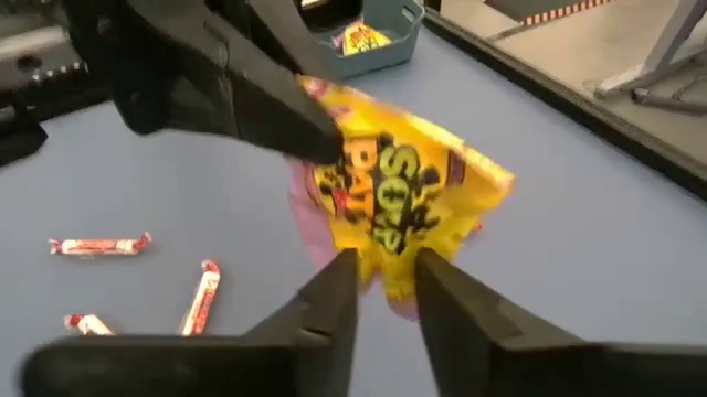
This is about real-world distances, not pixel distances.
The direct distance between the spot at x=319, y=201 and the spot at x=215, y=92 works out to 5 cm.
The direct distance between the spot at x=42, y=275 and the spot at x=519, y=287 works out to 37 cm.
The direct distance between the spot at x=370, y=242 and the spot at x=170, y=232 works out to 26 cm.
